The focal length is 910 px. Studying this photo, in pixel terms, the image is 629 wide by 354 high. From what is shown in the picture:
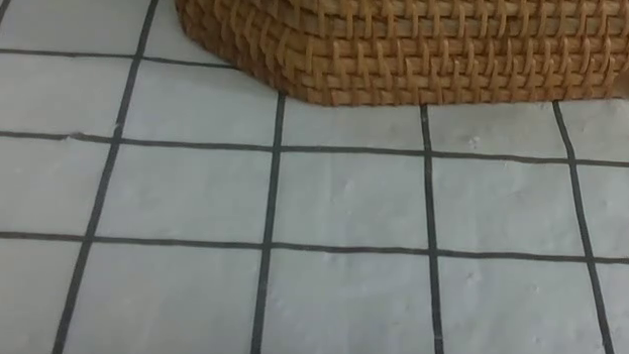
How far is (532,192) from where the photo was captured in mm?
279

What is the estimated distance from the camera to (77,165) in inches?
11.00

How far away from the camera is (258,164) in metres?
0.283

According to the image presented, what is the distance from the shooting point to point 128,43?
0.320 m

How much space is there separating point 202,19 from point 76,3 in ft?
0.171

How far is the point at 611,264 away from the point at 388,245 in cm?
6.6

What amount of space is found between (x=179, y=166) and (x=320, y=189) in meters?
0.043

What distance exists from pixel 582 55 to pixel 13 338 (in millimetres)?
189

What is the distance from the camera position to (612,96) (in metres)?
0.309

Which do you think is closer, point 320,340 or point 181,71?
point 320,340

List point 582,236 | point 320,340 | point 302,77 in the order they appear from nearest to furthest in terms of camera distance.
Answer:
point 320,340
point 582,236
point 302,77

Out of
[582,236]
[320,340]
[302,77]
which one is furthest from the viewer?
[302,77]

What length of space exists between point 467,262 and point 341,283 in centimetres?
3.7

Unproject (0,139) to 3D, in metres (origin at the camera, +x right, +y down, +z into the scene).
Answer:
(-0.092, -0.011, 0.286)

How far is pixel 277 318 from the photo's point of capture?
0.800 feet

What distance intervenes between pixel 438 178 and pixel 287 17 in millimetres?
67

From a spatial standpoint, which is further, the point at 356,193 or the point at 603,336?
the point at 356,193

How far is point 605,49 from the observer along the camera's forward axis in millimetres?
292

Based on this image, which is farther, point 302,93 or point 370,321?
point 302,93

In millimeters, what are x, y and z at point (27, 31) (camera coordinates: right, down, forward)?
(-95, -49, 322)

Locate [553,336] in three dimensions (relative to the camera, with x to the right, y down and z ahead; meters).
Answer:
(0.065, 0.044, 0.242)

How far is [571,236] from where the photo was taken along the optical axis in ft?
0.876

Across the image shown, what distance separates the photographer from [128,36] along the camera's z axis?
323 millimetres
